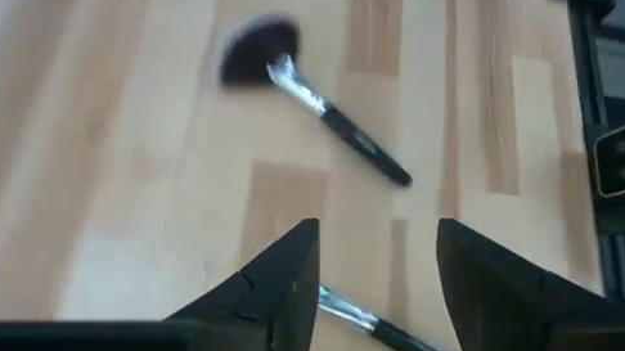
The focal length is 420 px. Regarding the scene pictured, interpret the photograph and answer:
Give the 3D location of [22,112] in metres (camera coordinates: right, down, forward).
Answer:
(-0.176, -0.038, 0.264)

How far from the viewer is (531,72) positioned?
0.305 meters

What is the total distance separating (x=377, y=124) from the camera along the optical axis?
0.922 ft

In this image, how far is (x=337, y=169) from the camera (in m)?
0.269

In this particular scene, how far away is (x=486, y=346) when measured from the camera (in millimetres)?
77

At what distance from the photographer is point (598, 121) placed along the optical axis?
29.3cm

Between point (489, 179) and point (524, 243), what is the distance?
4.7 cm

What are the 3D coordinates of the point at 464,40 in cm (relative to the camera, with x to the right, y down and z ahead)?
(11.7, -10.4, 31.0)

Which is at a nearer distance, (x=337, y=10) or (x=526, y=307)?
(x=526, y=307)

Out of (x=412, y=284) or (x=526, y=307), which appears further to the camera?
(x=412, y=284)

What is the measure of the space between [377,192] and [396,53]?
0.108 metres

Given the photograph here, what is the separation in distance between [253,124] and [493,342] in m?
0.221

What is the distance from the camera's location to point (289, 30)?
28.8cm

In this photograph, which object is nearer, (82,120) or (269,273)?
(269,273)

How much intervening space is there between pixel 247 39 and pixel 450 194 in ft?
0.555

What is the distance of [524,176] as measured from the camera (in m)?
0.278

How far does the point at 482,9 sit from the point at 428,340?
9.91 inches

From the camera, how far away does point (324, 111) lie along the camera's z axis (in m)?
0.270

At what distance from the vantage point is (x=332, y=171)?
10.56 inches

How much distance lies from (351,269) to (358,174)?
60mm

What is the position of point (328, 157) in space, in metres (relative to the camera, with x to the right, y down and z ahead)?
(0.011, -0.012, 0.271)

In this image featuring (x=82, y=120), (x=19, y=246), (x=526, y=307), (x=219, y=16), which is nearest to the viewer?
(x=526, y=307)

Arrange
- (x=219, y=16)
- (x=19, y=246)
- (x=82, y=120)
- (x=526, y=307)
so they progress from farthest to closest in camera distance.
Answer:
(x=219, y=16), (x=82, y=120), (x=19, y=246), (x=526, y=307)
